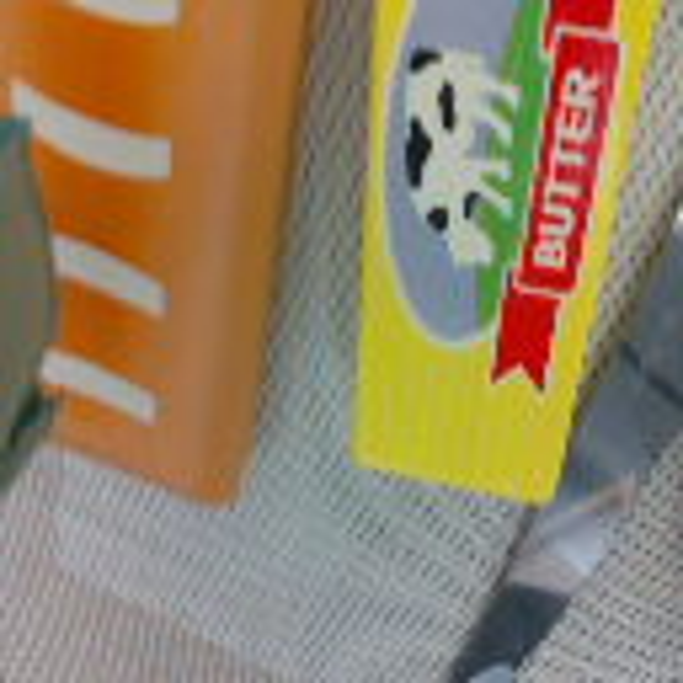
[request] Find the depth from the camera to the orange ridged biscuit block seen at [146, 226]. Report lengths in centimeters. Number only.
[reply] 10.7
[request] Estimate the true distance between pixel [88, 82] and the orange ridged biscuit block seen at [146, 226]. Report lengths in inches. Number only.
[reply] 0.7
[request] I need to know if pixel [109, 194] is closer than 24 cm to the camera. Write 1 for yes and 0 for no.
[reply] 1
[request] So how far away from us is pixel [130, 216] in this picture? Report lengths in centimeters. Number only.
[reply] 10.7
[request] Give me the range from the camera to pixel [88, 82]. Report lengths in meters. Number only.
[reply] 0.102
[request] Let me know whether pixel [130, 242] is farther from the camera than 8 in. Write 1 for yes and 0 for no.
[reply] 0
